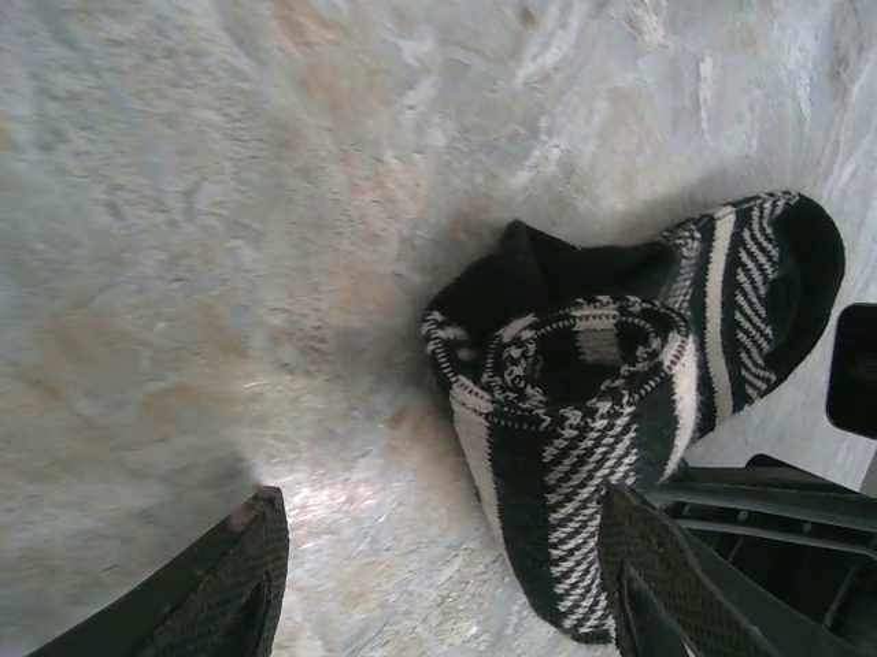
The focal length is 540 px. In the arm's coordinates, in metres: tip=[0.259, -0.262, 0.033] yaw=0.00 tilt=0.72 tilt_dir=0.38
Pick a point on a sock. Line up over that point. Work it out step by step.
Sock: pixel (585, 362)
Going straight down, the gripper lands at: (368, 464)
Offset right in the picture ≈ 0.037 m
Offset up in the picture ≈ 0.022 m
Picture right, in the arm's axes = (cos(yaw), sin(yaw)) = (cos(0.00), sin(0.00)) = (1.000, 0.000)
Picture up, in the arm's axes = (-sin(yaw), cos(yaw)) = (0.000, 1.000)
Move = offset right × picture right + offset up × picture up = 0.037 × (1.000, 0.000) + 0.022 × (0.000, 1.000) = (0.037, 0.022) m
New position = tip + move = (0.259, -0.262) + (0.037, 0.022) = (0.296, -0.240) m
Distance to move = √(0.037² + 0.022²) = 0.043 m
Lined up already (within 0.02 m)? 0.043 ≥ 0.02, so no
